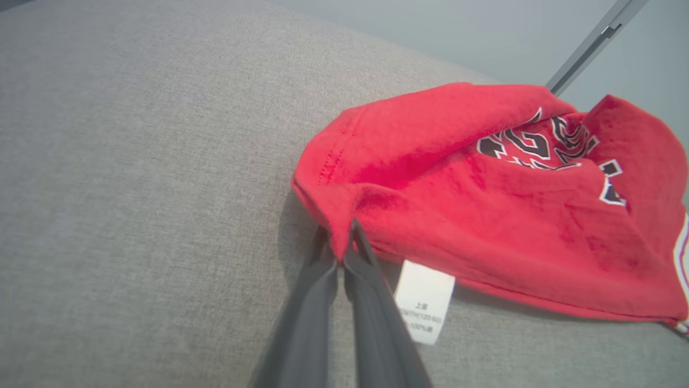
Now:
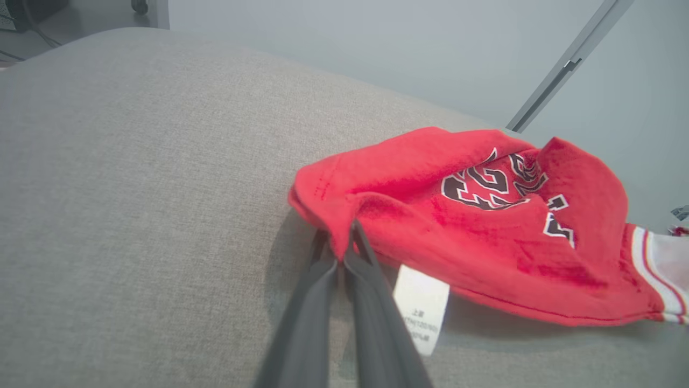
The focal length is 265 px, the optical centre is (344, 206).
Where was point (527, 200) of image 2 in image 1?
[578, 164]
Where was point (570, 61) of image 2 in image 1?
[609, 27]
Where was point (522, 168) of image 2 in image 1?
[564, 133]
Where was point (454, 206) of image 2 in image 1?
[496, 166]
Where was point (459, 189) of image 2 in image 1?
[498, 151]
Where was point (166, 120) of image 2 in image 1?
[166, 64]
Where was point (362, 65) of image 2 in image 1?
[381, 27]
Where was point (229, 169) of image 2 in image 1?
[237, 116]
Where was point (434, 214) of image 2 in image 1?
[471, 176]
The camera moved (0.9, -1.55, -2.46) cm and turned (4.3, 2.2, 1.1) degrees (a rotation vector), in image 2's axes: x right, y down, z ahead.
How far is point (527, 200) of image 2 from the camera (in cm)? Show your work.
Same point in image 1: (578, 164)
Lens distortion: too large to triangulate
Depth by eye ≈ 23.0 cm
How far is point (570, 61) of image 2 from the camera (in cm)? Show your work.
Same point in image 1: (609, 27)
Lens distortion: too large to triangulate
Depth by eye ≈ 66.9 cm
